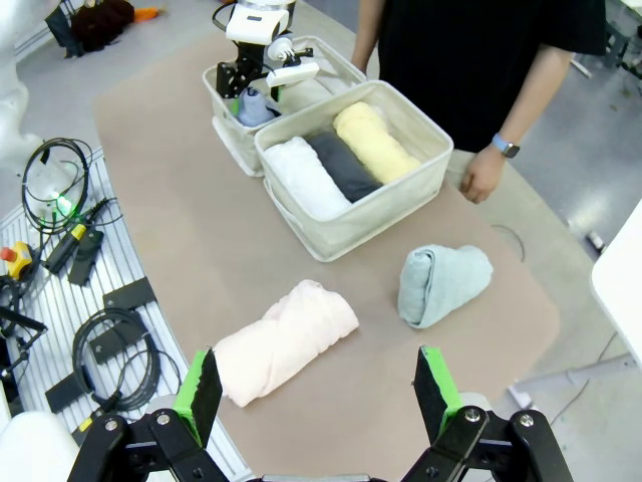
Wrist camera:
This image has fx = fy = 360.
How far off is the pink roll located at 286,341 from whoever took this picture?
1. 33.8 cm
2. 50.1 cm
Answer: 2
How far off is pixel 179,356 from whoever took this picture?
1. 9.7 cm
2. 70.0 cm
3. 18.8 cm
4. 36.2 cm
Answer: 2
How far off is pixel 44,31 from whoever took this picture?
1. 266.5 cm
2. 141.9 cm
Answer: 1
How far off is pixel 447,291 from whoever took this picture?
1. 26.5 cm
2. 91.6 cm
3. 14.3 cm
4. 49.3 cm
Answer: 4
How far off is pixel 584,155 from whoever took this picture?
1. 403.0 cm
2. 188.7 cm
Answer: 2
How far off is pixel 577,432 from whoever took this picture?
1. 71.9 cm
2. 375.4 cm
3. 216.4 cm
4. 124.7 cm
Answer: 4
